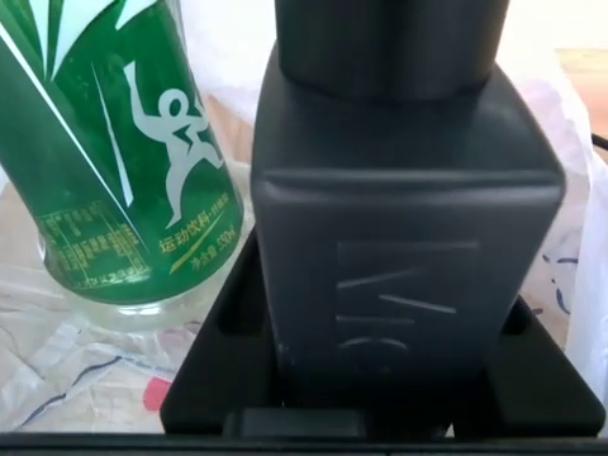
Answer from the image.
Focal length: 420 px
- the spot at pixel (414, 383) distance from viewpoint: 7cm.
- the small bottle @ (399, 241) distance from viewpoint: 5cm.
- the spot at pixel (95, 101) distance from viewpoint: 10cm.
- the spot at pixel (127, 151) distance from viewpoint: 11cm.
